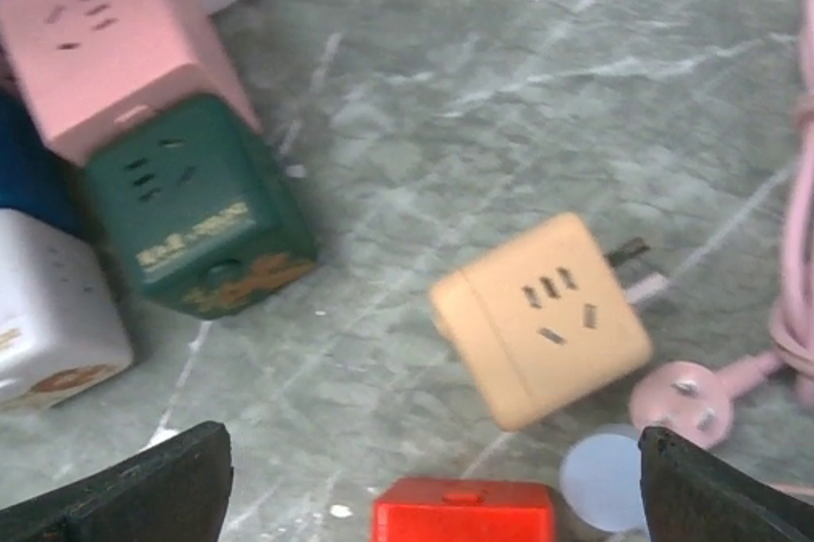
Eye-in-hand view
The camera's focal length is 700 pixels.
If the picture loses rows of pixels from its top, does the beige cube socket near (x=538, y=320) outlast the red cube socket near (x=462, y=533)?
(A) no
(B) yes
(A) no

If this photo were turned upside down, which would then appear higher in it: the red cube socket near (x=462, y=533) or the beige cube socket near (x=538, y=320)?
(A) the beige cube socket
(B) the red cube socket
(B) the red cube socket

